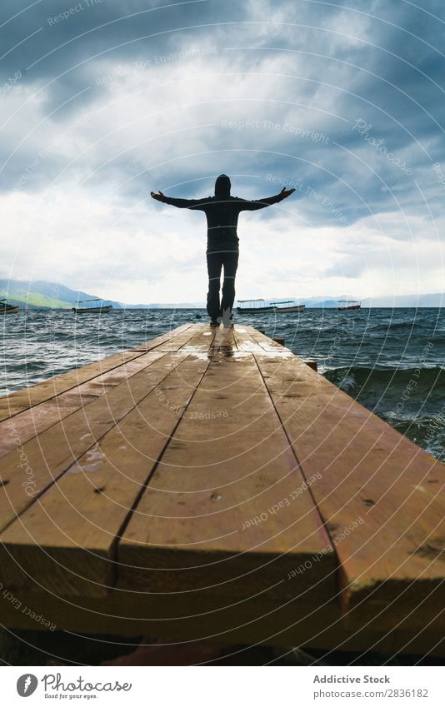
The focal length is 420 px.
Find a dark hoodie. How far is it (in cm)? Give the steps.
Location: (222, 213)
Endpoints: (165, 203), (281, 200)
Size in pixels = √((281 - 165)² + (203 - 200)²) = 116 px
Actual size ≈ 136.2 cm
Depth = focal length × actual size / size in pixels = 420 × 136.2 / 116 = 493.1 cm
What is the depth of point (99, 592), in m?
1.31
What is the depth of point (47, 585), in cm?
132.7
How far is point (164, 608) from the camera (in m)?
1.32
